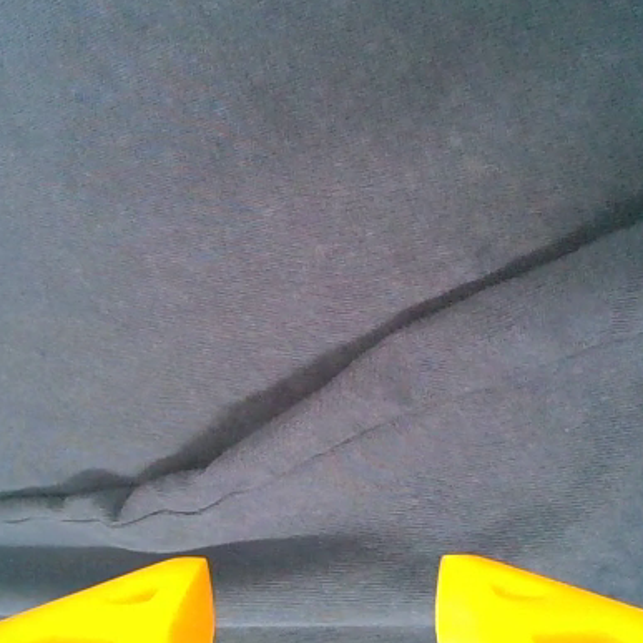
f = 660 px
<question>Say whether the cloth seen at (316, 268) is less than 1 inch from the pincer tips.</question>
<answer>Nope</answer>
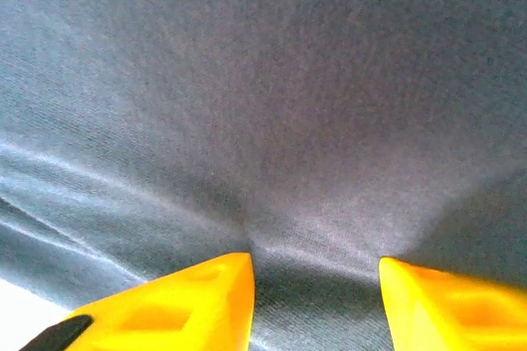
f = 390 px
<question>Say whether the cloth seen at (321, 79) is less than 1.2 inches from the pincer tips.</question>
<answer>Nope</answer>
